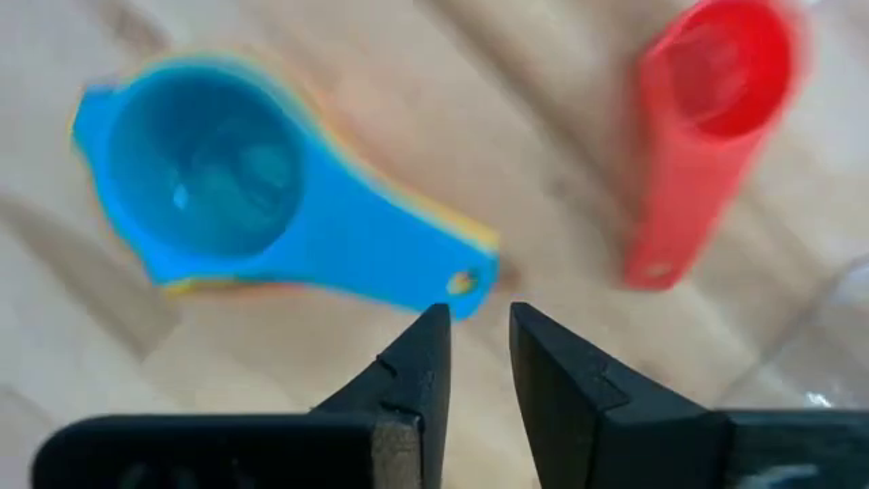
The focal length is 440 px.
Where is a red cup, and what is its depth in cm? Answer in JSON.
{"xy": [723, 65], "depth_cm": 19.2}
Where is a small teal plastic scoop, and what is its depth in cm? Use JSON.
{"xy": [239, 203], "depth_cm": 16.3}
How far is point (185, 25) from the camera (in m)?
0.192
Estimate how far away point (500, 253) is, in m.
0.215
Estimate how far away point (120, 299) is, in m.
0.207
